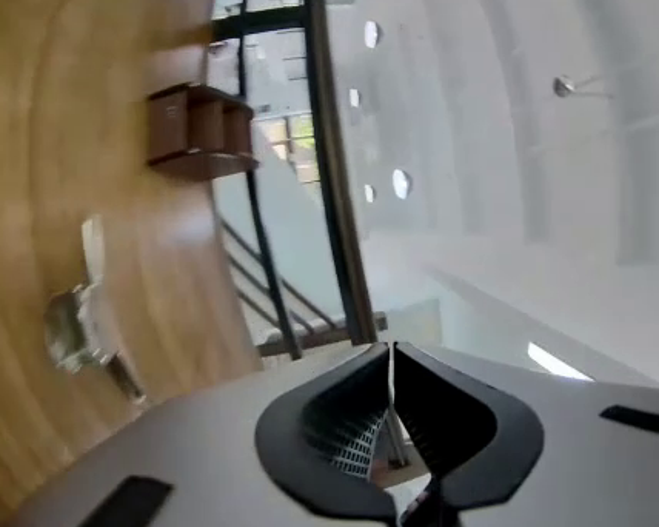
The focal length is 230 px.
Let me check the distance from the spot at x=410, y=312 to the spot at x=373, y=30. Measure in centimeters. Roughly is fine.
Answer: 534 centimeters
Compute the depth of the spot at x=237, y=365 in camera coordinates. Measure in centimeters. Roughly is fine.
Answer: 50 centimeters
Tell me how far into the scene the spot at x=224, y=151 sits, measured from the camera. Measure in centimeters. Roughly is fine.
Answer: 30 centimeters
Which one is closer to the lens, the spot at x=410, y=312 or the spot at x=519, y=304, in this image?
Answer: the spot at x=519, y=304
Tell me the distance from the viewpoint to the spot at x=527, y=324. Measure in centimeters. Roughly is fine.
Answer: 130 centimeters
